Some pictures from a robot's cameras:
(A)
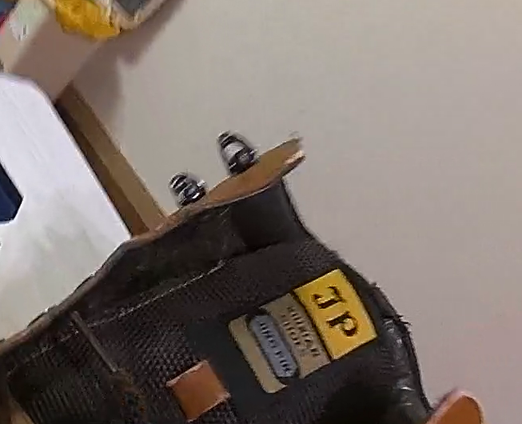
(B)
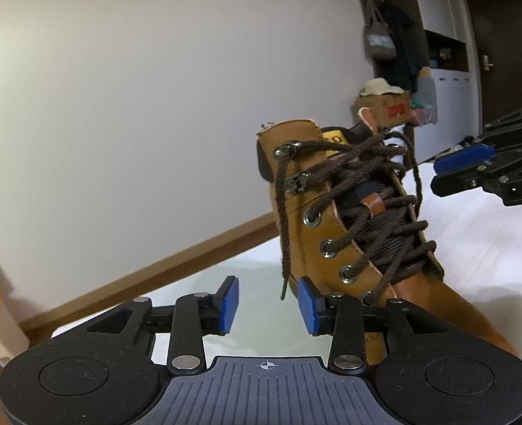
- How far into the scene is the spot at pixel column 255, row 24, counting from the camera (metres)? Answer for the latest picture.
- Around 1.41 m.
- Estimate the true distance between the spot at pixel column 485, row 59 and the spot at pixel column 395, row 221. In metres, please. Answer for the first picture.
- They're about 0.52 m apart.
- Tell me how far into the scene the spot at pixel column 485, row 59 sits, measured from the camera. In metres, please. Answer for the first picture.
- 1.50 m, roughly.
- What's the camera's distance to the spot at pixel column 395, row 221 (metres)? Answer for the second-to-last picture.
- Close to 1.64 m.
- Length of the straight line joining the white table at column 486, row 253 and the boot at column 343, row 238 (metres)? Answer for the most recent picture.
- Looks like 0.30 m.
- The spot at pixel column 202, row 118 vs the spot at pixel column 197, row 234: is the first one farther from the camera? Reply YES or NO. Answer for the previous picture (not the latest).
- YES.
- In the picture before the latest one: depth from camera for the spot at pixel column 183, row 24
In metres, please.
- It's about 1.87 m away.
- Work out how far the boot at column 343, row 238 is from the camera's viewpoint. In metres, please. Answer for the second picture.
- 0.17 m or so.
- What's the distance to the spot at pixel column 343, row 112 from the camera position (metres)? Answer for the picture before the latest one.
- Roughly 1.68 m from the viewpoint.
